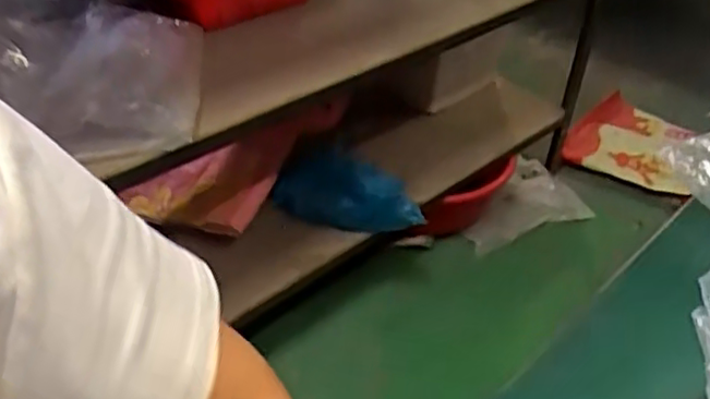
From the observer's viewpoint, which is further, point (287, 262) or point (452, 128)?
point (452, 128)

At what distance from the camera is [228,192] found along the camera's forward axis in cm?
120.7

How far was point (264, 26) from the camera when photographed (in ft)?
3.60

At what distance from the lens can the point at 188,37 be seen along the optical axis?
3.641 ft

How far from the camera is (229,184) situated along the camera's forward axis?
121.1 centimetres

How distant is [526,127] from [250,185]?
77.0 cm

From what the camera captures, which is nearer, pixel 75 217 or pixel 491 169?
pixel 75 217

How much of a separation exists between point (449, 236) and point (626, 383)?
110.9 cm

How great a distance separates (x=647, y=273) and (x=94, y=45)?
2.635 ft

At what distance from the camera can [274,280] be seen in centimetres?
136.1

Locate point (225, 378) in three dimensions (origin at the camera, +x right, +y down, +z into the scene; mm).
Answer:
(-67, 92, 357)

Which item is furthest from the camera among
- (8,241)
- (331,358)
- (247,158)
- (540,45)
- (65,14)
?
(540,45)

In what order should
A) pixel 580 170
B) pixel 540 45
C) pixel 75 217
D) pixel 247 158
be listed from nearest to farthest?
pixel 75 217 < pixel 247 158 < pixel 580 170 < pixel 540 45

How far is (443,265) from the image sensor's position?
1597mm

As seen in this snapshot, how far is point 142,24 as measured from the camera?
3.474 ft

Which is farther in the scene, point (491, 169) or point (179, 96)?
point (491, 169)

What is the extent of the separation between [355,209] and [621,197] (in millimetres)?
774

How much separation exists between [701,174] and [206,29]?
797 millimetres

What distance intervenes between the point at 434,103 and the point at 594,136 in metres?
0.46

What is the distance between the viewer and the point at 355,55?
40.96 inches

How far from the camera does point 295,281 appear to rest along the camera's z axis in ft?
4.43

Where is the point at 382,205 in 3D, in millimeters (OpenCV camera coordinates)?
(51, 11, 1309)

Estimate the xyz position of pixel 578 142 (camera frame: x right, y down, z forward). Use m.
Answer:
(0.588, -0.151, 1.828)
